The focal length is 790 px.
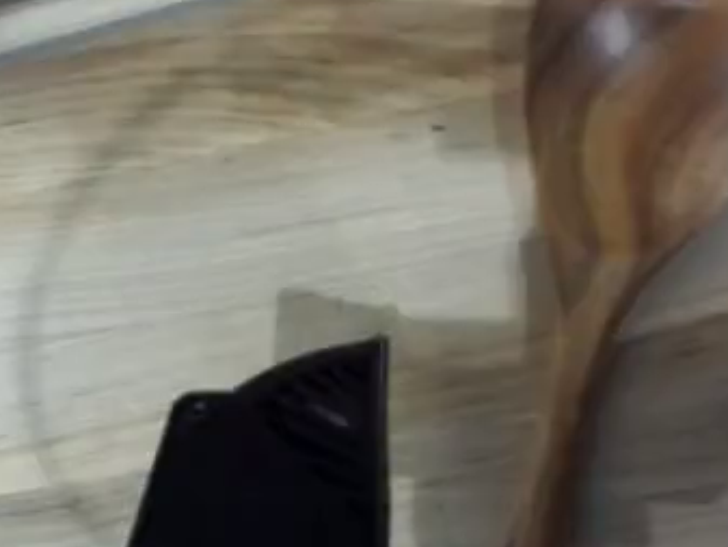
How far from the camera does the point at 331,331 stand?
0.776 ft

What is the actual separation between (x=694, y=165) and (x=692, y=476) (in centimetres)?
9.0

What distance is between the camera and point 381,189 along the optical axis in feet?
0.764

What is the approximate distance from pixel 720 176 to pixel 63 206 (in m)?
0.190

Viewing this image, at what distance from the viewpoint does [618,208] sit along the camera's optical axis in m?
0.211

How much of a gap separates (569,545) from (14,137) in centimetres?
20.9

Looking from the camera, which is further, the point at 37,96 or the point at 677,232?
the point at 37,96

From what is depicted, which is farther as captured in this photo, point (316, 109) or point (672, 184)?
point (316, 109)

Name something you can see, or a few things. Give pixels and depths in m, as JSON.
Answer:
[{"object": "spoon", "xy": [625, 221], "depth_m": 0.211}]

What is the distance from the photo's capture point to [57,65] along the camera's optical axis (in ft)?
0.801

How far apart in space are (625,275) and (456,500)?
0.274ft

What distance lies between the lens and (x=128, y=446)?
24.6 cm

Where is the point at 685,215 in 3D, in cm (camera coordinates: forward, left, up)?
(20.8, -8.6, 1.5)

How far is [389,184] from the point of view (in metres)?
0.233

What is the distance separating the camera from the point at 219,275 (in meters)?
0.240

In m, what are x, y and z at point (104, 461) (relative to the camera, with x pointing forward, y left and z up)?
(0.247, 0.081, -0.059)

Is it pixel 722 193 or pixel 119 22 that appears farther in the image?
pixel 119 22

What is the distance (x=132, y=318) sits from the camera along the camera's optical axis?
244 mm
